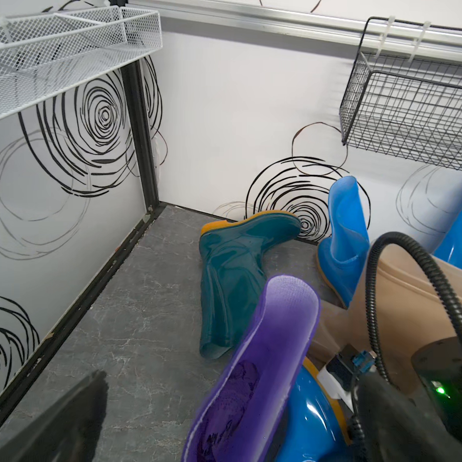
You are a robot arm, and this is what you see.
> Would the gripper have to move left or right to meet the blue boot located at [345, 247]?
right
> Compute the distance along the gripper's forward axis from the finger tips to the blue boot located at [345, 247]. (in centimetres)
23
